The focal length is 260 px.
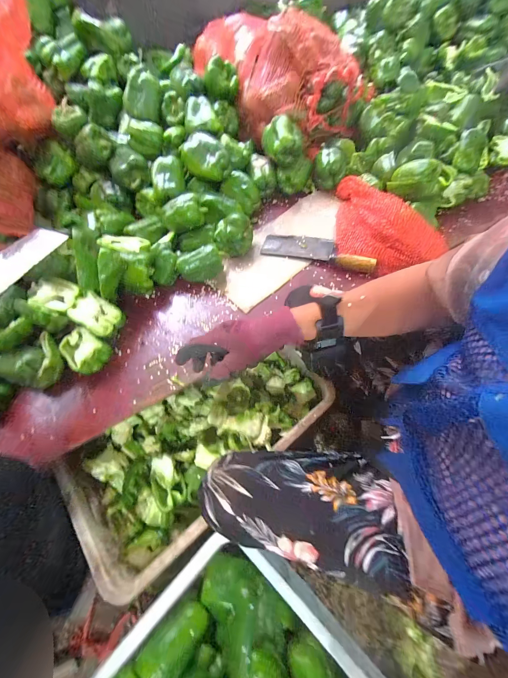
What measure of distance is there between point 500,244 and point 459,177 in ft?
1.936

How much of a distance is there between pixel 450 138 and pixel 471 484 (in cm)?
83.9

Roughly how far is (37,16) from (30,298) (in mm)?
815

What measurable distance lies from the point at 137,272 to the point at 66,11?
2.789ft

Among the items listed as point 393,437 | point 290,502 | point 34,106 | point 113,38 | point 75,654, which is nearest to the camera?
point 290,502

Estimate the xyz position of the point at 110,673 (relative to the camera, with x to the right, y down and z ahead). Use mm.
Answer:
(-187, 436, 345)

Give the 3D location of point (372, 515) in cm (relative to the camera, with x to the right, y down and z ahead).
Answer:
(13.6, 20.2, 30.3)

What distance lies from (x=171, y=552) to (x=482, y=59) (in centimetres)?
155.8

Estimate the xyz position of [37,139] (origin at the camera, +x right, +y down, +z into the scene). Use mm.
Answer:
(-533, -491, 650)

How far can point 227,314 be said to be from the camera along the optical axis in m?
0.552

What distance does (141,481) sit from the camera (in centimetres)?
51.5

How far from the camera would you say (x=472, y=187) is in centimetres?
65.3

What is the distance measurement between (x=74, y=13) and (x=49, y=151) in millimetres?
417

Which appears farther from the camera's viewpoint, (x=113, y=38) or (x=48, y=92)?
(x=113, y=38)

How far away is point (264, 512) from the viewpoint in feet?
0.956

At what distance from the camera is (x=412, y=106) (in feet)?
2.170

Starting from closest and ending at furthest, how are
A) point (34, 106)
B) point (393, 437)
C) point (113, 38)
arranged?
point (393, 437) → point (34, 106) → point (113, 38)

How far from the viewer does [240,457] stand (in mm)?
334

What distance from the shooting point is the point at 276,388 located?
57.1 centimetres

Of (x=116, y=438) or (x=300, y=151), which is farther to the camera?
(x=300, y=151)

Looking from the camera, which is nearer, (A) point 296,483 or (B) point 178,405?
(A) point 296,483

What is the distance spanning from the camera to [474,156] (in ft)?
2.046

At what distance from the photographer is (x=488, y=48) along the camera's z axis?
0.851 metres
